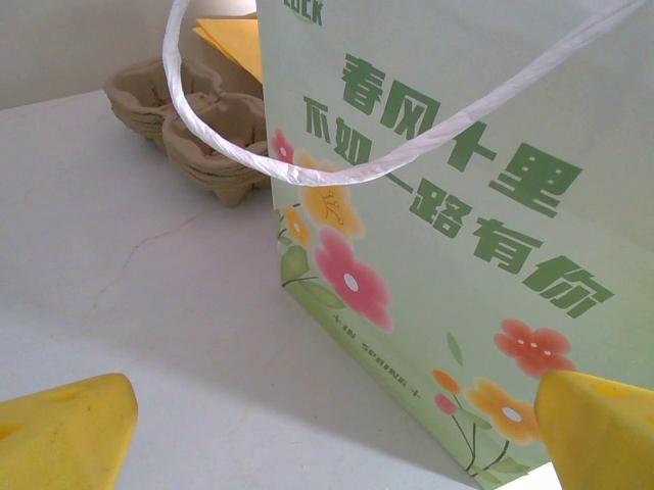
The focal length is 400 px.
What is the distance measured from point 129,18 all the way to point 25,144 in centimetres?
21.1

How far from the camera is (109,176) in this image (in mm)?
417

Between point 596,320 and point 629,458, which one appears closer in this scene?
point 629,458

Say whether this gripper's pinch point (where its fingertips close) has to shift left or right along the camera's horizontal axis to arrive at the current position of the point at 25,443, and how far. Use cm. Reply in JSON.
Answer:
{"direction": "left", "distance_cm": 5.0}

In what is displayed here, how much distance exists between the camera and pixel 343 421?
270 mm

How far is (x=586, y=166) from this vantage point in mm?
100

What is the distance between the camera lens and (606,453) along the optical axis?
0.07m

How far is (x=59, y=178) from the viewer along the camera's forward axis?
0.41 meters

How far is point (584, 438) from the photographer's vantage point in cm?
7.8

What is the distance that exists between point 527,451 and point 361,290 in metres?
0.11

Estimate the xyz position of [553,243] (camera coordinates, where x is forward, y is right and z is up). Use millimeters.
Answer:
(119, 67, 0)

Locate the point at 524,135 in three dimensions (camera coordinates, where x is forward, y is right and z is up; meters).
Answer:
(0.107, 0.053, 0.029)

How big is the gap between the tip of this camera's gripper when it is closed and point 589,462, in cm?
5.2

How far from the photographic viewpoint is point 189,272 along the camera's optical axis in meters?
0.34

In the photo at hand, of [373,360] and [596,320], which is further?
[373,360]

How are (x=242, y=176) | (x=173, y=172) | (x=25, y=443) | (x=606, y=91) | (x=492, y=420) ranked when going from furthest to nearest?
(x=173, y=172) > (x=242, y=176) > (x=492, y=420) > (x=606, y=91) > (x=25, y=443)

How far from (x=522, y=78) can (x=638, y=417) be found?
0.07 meters

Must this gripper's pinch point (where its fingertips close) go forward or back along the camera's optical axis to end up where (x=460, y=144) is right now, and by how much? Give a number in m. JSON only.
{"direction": "forward", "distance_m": 0.030}

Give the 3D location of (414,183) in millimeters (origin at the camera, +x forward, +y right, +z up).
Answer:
(147, 32, 22)

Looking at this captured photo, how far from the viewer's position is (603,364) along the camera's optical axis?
0.427 ft

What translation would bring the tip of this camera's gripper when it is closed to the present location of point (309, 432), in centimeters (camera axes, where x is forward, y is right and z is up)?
(17.1, -1.4, -9.0)

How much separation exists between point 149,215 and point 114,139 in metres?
0.14

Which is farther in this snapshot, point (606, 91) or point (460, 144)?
point (460, 144)

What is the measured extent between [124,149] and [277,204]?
0.917ft

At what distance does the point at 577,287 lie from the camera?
0.398 feet

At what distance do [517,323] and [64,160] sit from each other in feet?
1.53

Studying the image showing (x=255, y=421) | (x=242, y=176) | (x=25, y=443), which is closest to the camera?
(x=25, y=443)
